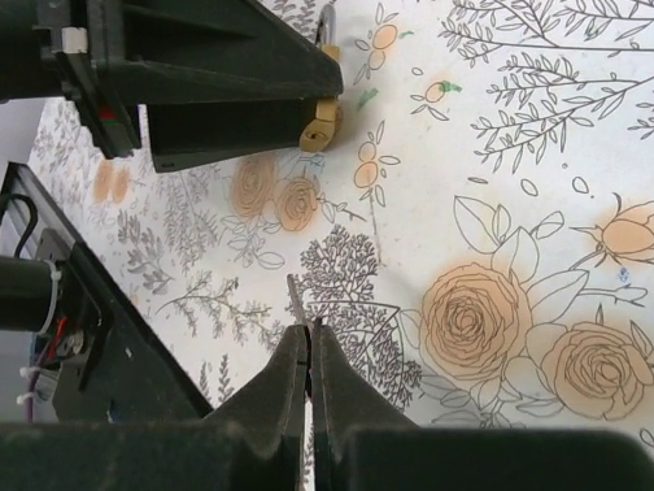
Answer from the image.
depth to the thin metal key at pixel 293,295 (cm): 22.6
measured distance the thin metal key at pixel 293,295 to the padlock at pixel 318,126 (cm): 7.3
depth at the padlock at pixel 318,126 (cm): 20.3
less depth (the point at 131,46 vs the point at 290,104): point at 131,46
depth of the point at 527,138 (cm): 16.9
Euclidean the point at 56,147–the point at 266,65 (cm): 44.7
